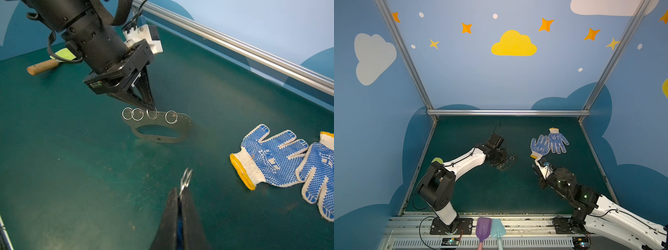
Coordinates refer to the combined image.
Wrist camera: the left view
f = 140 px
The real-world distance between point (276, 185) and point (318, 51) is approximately 16 inches.
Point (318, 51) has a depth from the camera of 15 inches.
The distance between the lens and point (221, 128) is 14 inches.
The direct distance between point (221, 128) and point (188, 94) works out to 6 inches.
